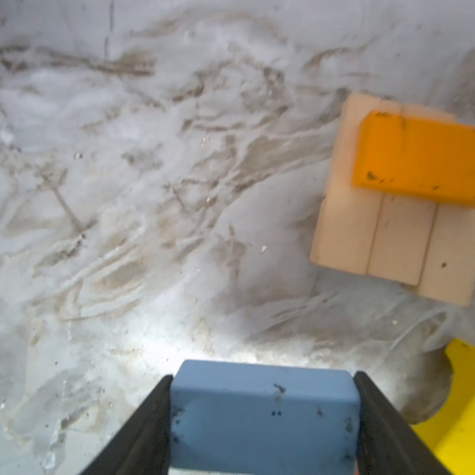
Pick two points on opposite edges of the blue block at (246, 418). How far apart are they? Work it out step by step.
True size ≈ 5.8 cm
Opposite edges: (170, 413), (358, 426)
Apparent size = √((358 − 170)² + (426 − 413)²) = 188 px
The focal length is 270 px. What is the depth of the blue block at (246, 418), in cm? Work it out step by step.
Distance = focal length × true size / apparent size = 270 × 5.8 / 188 = 8.3 cm
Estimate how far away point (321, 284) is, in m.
0.138
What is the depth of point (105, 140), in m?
0.135
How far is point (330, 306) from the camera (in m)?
0.138
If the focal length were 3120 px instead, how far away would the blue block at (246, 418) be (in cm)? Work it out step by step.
Distance = focal length × true size / apparent size = 3120 × 5.8 / 188 = 96.3 cm
